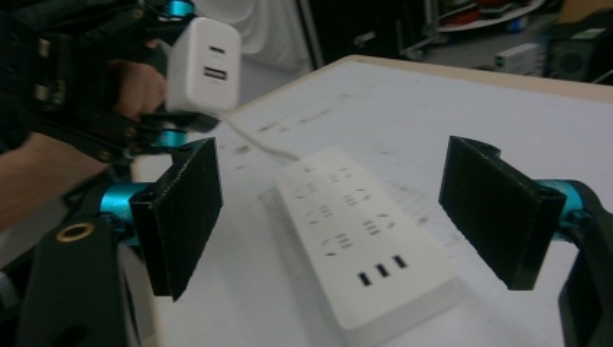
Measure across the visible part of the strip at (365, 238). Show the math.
Physical span ≈ 8.5 cm
Edges: (311, 267), (405, 217)
Span in the image = √((405 − 311)² + (267 − 217)²) = 106 px
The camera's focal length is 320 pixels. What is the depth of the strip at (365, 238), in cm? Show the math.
Distance from the camera = focal length × physical span ÷ span in the image = 320 × 8.5 ÷ 106 = 25.7 cm
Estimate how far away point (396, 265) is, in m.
0.22
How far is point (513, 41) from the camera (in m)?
2.31
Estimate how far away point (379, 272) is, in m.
0.22
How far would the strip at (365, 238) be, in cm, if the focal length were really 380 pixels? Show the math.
Distance from the camera = focal length × physical span ÷ span in the image = 380 × 8.5 ÷ 106 = 30.5 cm
